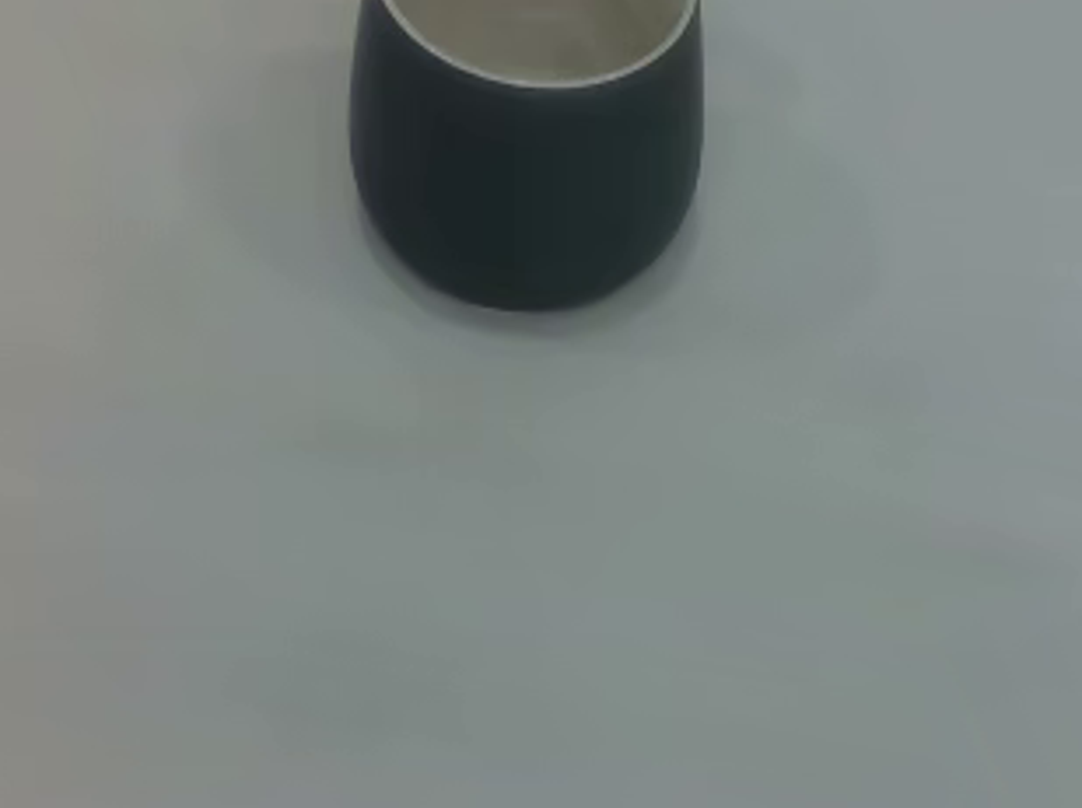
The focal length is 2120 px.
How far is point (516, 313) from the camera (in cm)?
56.3
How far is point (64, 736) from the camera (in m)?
0.491
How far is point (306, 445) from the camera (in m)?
0.536
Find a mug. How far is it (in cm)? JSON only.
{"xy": [491, 89], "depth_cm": 50.3}
